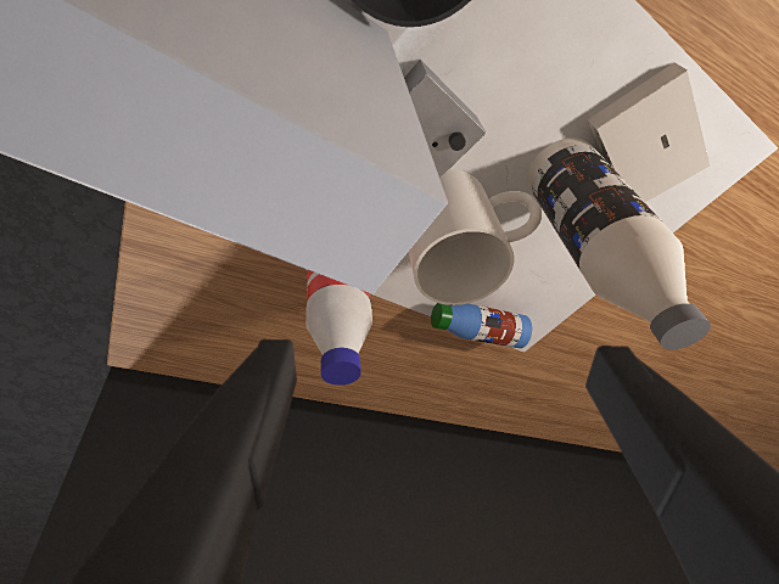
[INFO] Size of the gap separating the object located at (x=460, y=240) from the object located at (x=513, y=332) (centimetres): 8
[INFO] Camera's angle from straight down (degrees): 45
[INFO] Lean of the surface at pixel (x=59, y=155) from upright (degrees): 90
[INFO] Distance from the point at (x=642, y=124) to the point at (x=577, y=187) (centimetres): 9
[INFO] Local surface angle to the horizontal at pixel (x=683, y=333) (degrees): 0
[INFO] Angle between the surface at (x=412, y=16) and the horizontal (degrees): 77
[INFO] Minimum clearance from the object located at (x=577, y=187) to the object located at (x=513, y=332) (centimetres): 14
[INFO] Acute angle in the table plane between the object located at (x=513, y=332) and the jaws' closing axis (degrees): 20
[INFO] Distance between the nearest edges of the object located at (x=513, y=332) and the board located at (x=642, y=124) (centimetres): 17
